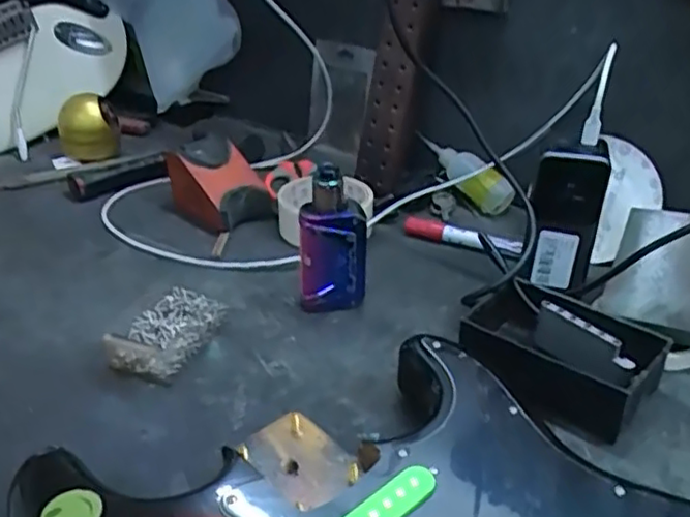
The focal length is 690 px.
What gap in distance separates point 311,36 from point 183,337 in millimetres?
462

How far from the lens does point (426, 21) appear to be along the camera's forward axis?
685 millimetres

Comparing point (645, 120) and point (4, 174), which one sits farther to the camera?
point (4, 174)

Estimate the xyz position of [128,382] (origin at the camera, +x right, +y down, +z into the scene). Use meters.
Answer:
(-0.154, 0.088, 0.488)

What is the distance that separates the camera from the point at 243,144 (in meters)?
0.791

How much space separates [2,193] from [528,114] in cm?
55.3

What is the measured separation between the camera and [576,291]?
55.5cm

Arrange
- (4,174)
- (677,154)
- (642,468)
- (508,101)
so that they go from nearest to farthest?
1. (642,468)
2. (677,154)
3. (508,101)
4. (4,174)

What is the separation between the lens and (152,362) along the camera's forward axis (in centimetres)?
48.9

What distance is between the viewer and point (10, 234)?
662 millimetres

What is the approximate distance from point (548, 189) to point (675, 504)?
0.857 ft

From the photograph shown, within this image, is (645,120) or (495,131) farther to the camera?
(495,131)

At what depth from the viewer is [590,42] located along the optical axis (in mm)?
628

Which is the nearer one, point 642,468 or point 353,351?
point 642,468

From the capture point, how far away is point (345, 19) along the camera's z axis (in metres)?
0.839

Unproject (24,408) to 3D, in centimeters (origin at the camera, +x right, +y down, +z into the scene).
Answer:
(-21.5, 10.1, 46.2)

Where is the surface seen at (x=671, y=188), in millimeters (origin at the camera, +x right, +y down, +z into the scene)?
(294, -63, 618)

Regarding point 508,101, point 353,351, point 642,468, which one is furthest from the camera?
point 508,101

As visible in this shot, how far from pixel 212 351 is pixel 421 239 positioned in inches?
9.79

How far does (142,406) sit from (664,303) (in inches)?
15.01

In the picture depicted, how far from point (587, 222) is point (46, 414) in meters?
0.422

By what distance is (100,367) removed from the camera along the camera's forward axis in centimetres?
50.5

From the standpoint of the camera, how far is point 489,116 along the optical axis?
27.49 inches
